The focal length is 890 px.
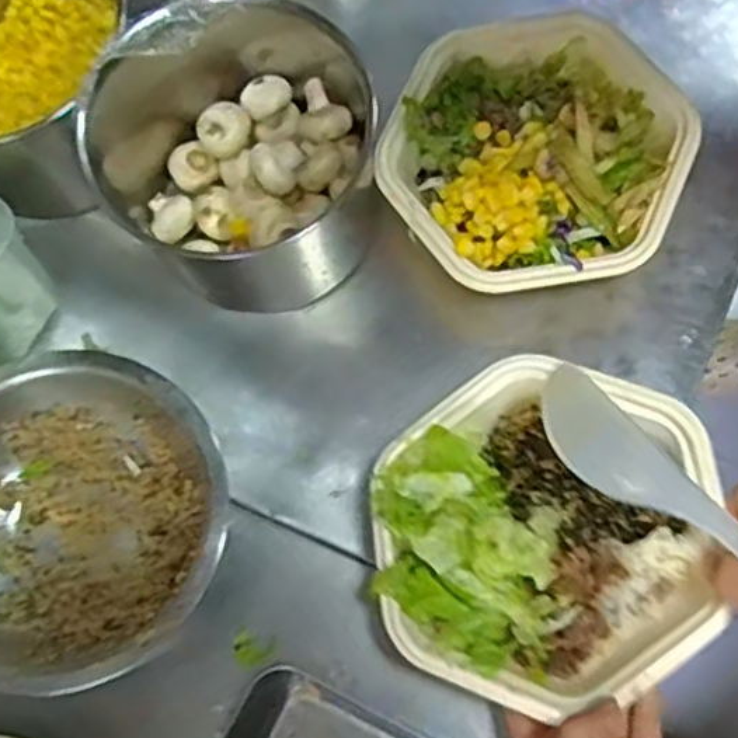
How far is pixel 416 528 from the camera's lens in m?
0.499

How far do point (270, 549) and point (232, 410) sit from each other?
9.4 centimetres

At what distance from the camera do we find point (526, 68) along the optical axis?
0.613 meters

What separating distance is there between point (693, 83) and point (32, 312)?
488 mm

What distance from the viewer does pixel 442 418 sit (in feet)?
1.720

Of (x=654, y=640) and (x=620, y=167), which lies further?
(x=620, y=167)

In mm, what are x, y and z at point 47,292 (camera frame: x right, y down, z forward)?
(-220, -52, 635)

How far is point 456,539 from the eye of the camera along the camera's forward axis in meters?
0.482

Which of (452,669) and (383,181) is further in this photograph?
(383,181)

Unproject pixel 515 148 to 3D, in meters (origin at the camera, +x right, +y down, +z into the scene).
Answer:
(0.095, -0.141, 0.572)

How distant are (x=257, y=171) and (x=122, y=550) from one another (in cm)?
26.0

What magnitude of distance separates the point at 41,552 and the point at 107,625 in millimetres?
73

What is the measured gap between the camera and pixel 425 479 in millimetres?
500

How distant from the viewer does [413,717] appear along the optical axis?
53.2 centimetres

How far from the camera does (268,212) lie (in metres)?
0.587

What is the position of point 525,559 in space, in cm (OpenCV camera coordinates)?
(8.8, 10.6, 48.4)

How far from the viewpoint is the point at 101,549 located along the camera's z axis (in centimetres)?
57.8

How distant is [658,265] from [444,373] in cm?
16.3

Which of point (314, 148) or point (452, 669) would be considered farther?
point (314, 148)

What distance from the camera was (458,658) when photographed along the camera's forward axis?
1.548ft

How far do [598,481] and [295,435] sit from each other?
0.225 meters
